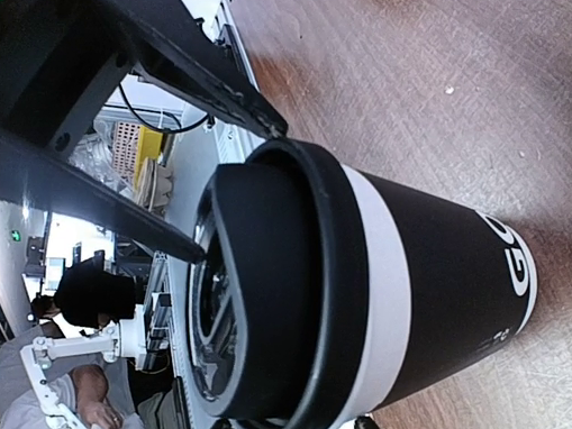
Let me know the depth of the spot at pixel 471,313. Answer in cm. 9.7 centimetres
Estimate the real-world distance between the spot at pixel 281,380 and the spot at pixel 471,46. Answer in cm. 18.4 centimetres
Find the distance between the spot at pixel 106,133 and the spot at pixel 41,180. Answer in cm. 96.5 centimetres
Say which is nearer to the lens: the spot at pixel 337,144 or the spot at pixel 281,380. the spot at pixel 281,380
I'm trying to figure out if the spot at pixel 41,180 or the spot at pixel 25,386 is closer to the camera. Which? the spot at pixel 41,180
